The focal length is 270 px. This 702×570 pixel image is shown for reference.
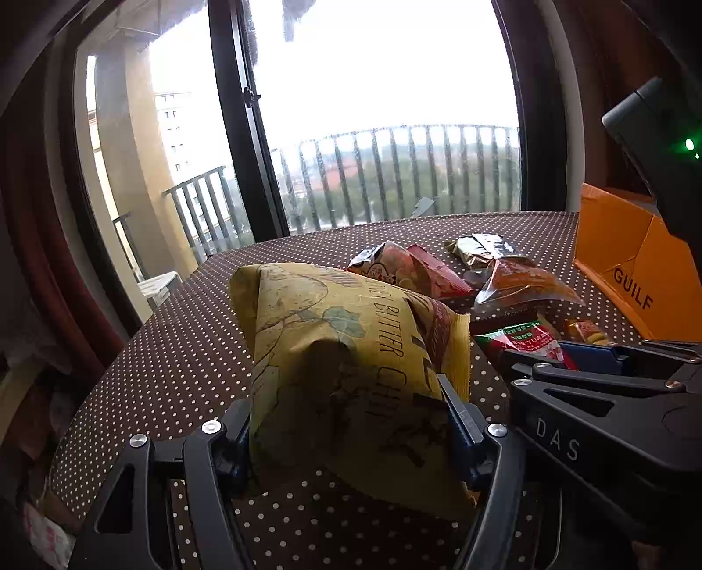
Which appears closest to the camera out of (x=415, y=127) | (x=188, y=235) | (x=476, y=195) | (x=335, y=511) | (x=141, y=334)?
(x=335, y=511)

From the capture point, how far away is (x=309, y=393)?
3.03 inches

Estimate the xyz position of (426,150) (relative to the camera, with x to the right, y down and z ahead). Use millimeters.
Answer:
(189, -404, 603)

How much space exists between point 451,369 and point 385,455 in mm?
63

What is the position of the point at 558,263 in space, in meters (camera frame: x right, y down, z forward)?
(0.275, -0.056, 0.283)

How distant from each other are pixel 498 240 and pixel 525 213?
10.25 inches

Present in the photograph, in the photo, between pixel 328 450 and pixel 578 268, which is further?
pixel 578 268

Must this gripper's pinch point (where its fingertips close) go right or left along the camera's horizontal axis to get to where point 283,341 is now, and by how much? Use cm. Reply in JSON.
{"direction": "left", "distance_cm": 2.2}

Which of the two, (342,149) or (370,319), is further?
(342,149)

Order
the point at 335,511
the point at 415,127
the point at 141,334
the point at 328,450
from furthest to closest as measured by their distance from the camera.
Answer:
the point at 415,127
the point at 141,334
the point at 335,511
the point at 328,450

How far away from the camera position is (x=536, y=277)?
0.21 meters

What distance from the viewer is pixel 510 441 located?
6.3 centimetres

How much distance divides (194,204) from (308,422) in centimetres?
222.6

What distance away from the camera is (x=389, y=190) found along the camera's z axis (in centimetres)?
67.5

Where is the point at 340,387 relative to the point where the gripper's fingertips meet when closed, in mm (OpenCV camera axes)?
(-4, -9, -51)

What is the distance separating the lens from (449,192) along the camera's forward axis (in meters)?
0.67

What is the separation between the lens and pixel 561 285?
0.20m

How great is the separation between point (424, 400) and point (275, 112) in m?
0.74

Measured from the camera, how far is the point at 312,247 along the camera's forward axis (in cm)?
43.6

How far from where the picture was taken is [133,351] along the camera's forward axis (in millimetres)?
266

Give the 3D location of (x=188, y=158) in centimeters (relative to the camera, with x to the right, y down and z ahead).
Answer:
(-121.5, -107.7, 148.8)

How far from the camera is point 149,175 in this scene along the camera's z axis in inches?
56.01

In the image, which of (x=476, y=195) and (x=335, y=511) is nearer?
(x=335, y=511)

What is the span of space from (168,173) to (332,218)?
1.87m

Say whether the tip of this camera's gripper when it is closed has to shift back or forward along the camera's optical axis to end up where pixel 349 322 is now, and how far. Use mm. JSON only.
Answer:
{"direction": "back", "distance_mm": 41}

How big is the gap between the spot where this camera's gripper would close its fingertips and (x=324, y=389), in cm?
5.3

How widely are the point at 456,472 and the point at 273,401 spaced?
0.07 metres
